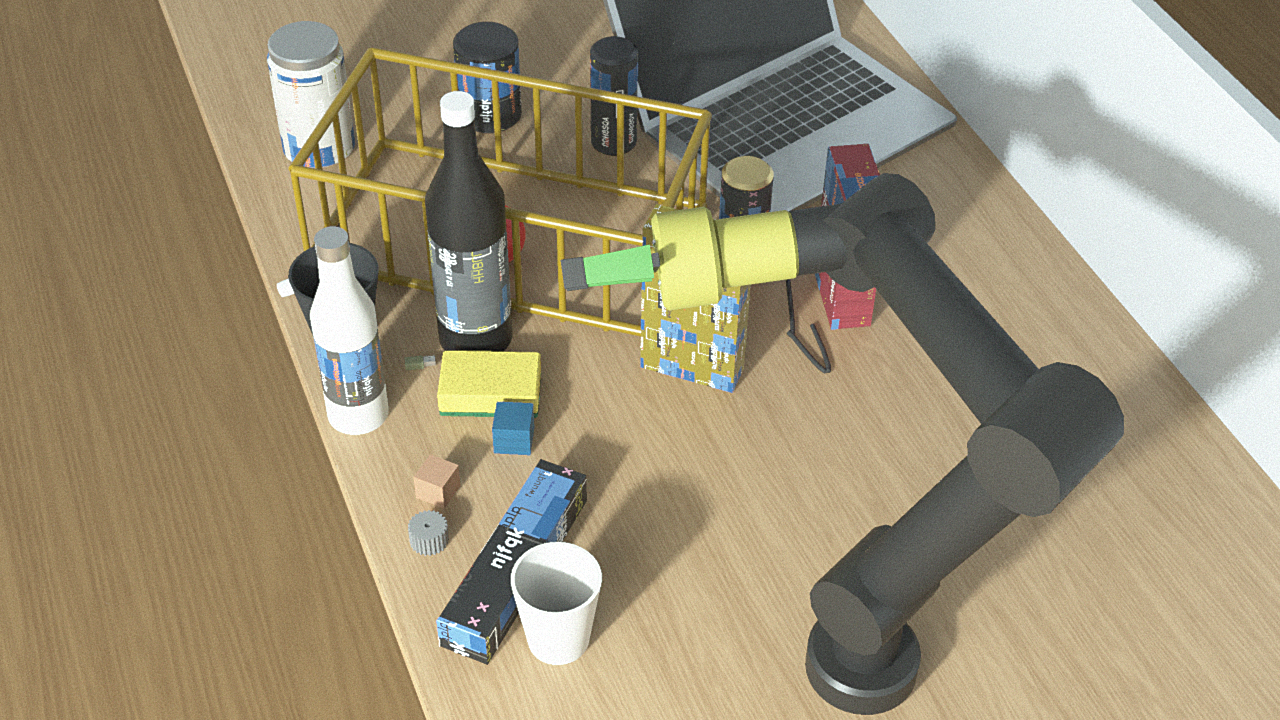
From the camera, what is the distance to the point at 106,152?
3.298 meters

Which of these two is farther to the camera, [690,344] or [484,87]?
[484,87]

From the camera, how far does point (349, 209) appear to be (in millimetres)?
1932

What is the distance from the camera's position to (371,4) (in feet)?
7.232

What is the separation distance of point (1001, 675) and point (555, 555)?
0.402m

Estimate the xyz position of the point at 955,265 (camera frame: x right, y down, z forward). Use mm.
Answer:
(340, -102, 1880)

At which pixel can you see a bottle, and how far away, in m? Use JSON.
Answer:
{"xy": [346, 340], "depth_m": 1.609}

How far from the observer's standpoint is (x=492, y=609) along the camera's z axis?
151.1 cm

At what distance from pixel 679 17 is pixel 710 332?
48.5 centimetres

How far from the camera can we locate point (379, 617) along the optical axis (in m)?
2.565

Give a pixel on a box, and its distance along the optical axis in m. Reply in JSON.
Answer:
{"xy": [491, 571], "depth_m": 1.539}

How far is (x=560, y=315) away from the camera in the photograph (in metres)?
1.805

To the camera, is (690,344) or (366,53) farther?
(366,53)

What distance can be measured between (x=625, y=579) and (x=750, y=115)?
2.227 feet

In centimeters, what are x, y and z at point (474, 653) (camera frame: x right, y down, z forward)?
(-14.4, 25.5, 151.3)

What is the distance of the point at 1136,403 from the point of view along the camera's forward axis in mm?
1742

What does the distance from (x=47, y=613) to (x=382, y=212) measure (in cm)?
112.5

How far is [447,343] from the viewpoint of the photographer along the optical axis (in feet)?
5.799
